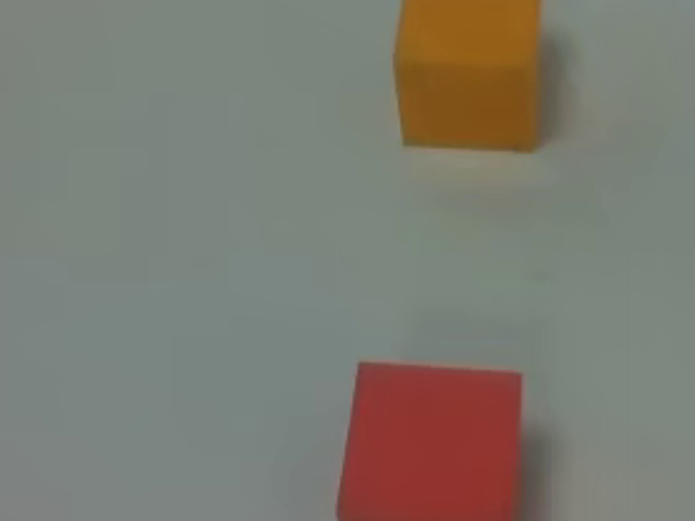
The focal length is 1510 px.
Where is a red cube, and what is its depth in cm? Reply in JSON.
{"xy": [426, 509], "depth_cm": 34.7}
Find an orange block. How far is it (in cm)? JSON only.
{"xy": [472, 13], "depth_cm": 43.9}
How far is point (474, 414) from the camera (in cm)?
36.0
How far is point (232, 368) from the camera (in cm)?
42.2
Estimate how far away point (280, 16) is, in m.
0.503
